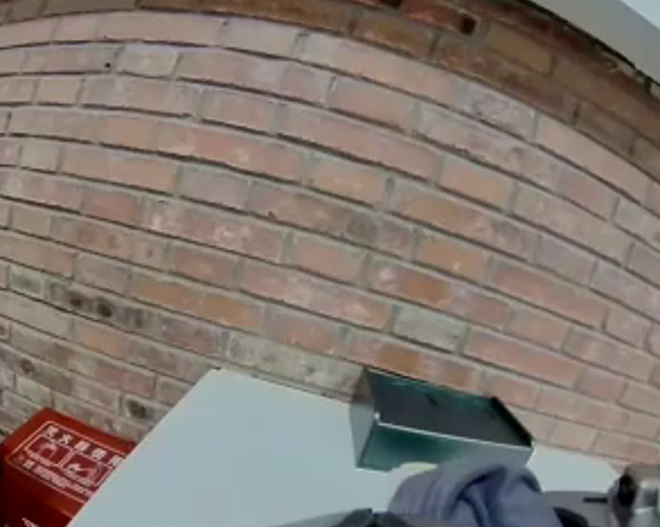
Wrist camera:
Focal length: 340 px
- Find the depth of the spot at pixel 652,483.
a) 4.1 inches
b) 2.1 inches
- a)
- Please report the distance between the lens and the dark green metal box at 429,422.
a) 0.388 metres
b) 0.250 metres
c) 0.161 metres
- a)
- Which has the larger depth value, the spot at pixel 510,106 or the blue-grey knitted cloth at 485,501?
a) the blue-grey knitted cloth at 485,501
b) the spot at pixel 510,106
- b)
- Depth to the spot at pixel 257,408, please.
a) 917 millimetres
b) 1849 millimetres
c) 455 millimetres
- c)
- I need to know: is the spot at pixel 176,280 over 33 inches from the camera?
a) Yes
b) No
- b)
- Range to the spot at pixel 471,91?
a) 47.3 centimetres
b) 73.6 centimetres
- a)
